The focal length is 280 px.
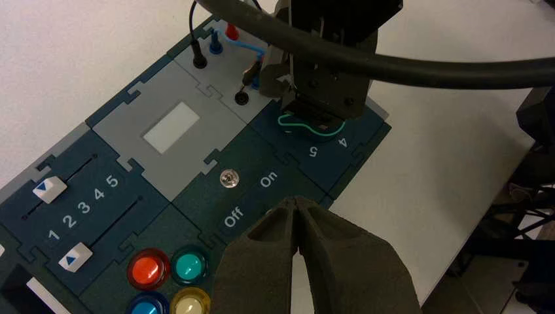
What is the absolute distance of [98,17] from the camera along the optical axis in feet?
0.93

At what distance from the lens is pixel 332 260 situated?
0.261ft

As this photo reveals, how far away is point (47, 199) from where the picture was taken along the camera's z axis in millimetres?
228

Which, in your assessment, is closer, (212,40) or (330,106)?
(330,106)

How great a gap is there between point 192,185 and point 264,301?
0.20 meters

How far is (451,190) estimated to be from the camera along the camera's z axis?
289 millimetres

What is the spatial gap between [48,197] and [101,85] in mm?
111

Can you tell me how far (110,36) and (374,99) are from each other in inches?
10.95

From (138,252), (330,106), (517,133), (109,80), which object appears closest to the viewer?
(330,106)

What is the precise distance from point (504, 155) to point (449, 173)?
0.07m

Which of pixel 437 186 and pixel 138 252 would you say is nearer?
pixel 138 252

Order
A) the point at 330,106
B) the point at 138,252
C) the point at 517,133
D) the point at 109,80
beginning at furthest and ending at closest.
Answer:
the point at 517,133, the point at 109,80, the point at 138,252, the point at 330,106

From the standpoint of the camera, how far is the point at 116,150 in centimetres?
25.2

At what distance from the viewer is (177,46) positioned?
11.14 inches

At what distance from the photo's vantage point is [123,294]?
0.23 metres

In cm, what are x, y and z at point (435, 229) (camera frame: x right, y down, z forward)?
(15.7, 7.1, 27.8)

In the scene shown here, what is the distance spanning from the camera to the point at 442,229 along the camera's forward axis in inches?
10.96

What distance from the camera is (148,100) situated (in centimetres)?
26.7

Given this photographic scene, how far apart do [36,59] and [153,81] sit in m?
0.11

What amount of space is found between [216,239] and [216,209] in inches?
1.02

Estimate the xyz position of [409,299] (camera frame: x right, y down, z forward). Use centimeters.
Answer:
(3.3, 3.5, 6.9)

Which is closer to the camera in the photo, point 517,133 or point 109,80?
point 109,80

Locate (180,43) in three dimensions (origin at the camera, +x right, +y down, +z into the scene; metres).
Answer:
(-0.097, -0.115, 0.284)
